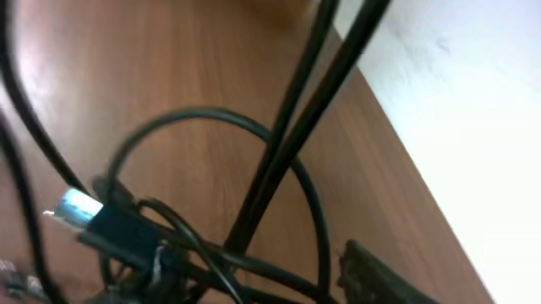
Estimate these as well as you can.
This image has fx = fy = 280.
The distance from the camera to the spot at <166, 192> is 32.6 cm.
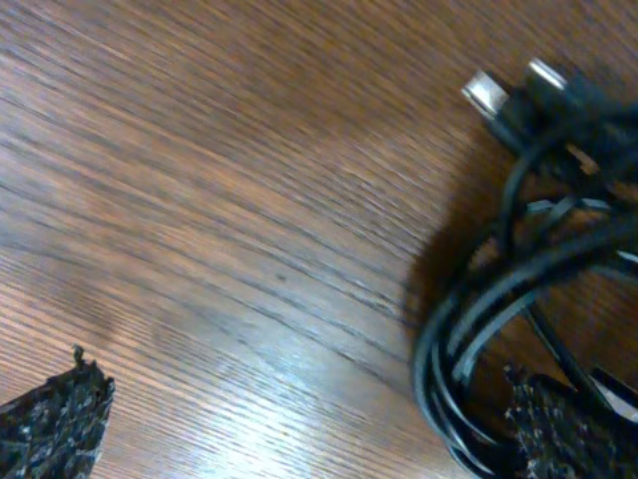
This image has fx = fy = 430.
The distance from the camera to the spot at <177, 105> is 8.6 cm.
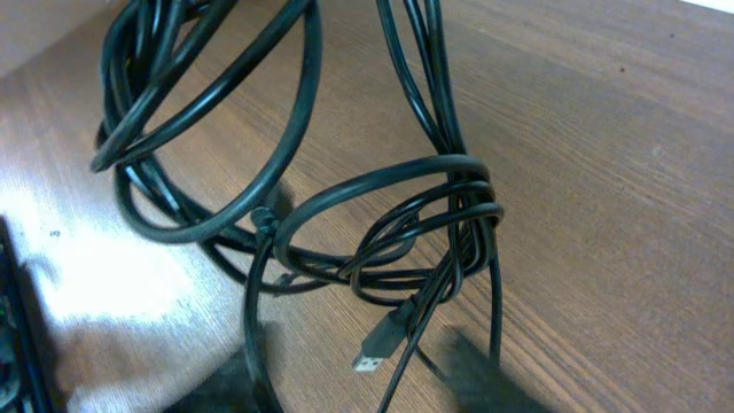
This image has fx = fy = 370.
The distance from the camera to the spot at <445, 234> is 33.2 cm.
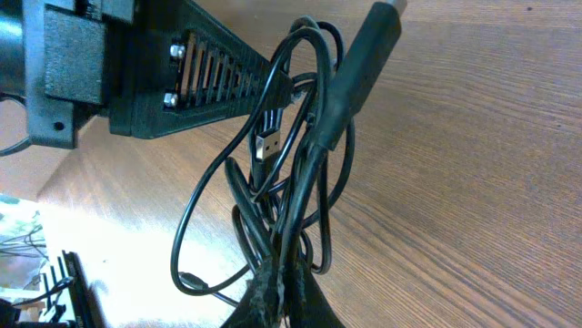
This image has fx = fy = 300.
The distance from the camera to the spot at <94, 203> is 59.6 cm.
